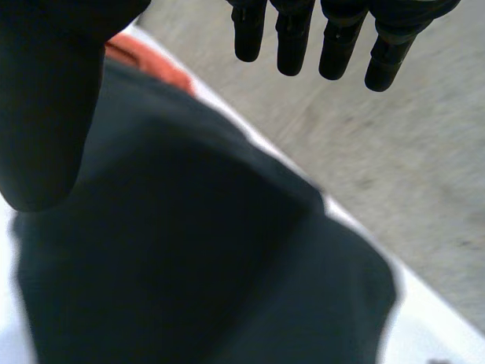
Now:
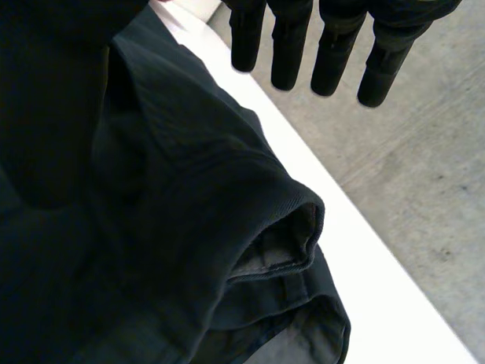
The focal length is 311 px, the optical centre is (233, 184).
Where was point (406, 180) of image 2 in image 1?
[324, 128]
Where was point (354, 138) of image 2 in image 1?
[278, 101]
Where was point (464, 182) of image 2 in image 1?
[367, 119]
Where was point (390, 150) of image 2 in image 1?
[307, 105]
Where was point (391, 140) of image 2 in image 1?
[307, 96]
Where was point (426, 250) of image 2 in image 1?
[351, 183]
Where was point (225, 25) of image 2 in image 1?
[153, 24]
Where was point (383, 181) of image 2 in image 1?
[307, 133]
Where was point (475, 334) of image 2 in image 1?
[398, 243]
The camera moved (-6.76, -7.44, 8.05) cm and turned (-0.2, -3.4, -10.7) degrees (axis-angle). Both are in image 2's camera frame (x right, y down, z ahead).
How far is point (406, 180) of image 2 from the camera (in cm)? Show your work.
Same point in image 1: (324, 128)
Lens distortion: small
Without the rotation = (324, 128) rotated by (0.2, 3.4, 10.7) degrees = (354, 146)
Parallax in x = 354 − 406 = -52 px
Pixels from centre = 354 − 233 = 121 px
Depth = (focal length × move right − pixels from centre × move ahead) ÷ parallax = (311 × (-6.76) − 121 × 8.05) ÷ (-52) = (-2102.36 − 974.05) ÷ (-52) = -3076.41 ÷ (-52) = 59.2 cm
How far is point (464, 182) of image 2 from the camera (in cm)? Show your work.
Same point in image 1: (367, 119)
Lens distortion: small
Without the rotation = (367, 119) rotated by (0.2, 3.4, 10.7) degrees = (400, 145)
Parallax in x = 400 − 464 = -64 px
Pixels from centre = 400 − 233 = 167 px
Depth = (focal length × move right − pixels from centre × move ahead) ÷ parallax = (311 × (-6.76) − 167 × 8.05) ÷ (-64) = (-2102.36 − 1344.35) ÷ (-64) = -3446.71 ÷ (-64) = 53.9 cm
